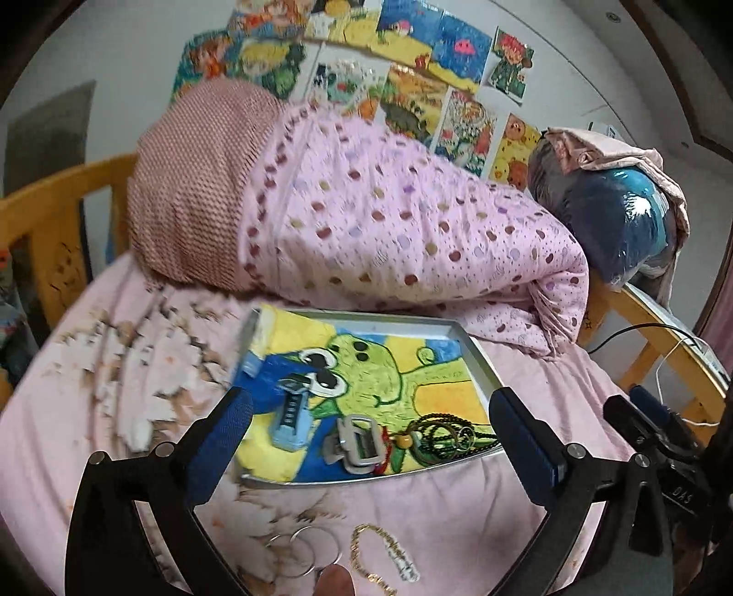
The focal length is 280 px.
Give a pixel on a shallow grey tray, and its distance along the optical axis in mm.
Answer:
(481, 362), 423 mm

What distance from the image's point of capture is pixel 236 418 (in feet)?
0.305

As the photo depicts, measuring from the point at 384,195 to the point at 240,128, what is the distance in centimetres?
26.8

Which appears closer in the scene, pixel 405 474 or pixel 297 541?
pixel 297 541

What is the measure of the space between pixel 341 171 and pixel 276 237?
6.09 inches

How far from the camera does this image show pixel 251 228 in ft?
1.162

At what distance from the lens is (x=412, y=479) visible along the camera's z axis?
26.2cm

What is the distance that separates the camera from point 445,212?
0.416m

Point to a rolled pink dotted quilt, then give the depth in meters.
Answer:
(367, 220), 0.379 meters

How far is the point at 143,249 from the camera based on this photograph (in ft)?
1.102

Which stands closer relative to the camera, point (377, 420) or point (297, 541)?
point (297, 541)

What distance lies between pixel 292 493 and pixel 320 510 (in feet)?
0.102

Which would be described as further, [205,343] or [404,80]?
[404,80]

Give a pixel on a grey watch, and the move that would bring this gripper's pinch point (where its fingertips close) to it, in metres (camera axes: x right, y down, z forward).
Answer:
[355,443], offset (-0.012, 0.097, 0.126)

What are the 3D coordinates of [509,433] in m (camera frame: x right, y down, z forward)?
(0.051, 0.045, 0.086)

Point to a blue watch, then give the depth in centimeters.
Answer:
[291,422], 24.4 centimeters

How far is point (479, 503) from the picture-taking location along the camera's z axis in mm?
244

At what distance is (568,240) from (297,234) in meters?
0.475

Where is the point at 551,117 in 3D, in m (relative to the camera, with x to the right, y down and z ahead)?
(0.950, -0.996, 0.967)

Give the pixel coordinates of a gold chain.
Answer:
(356,547)

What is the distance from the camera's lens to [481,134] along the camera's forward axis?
996 mm

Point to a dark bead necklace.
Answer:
(440,436)

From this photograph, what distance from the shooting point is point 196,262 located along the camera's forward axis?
37.6 cm
